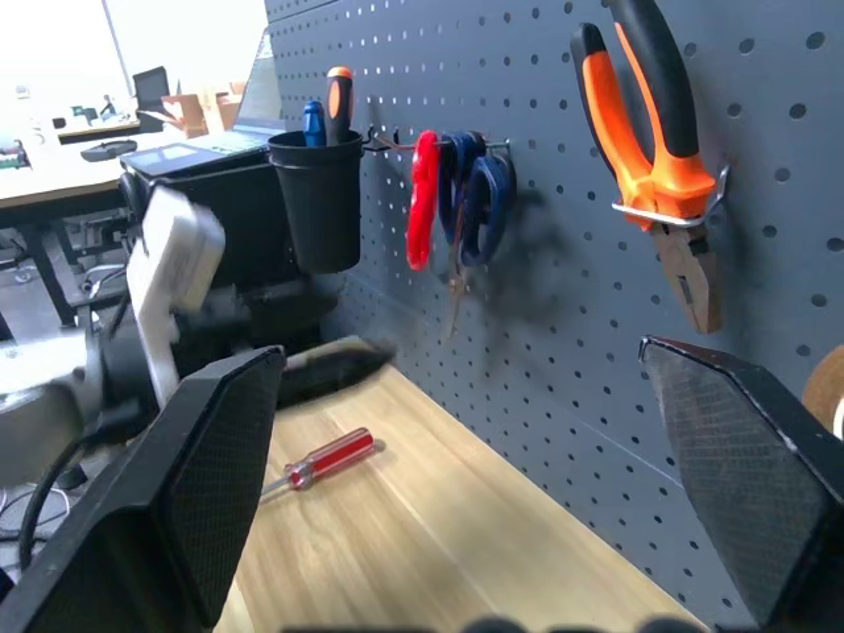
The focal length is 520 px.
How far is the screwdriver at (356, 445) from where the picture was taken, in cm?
47.1 centimeters.

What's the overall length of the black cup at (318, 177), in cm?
11.0 centimeters.

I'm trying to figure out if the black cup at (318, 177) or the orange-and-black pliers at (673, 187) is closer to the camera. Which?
The orange-and-black pliers.

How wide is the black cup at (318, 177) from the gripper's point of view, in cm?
6.3 centimeters.

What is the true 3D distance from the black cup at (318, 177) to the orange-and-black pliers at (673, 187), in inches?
11.5 inches.

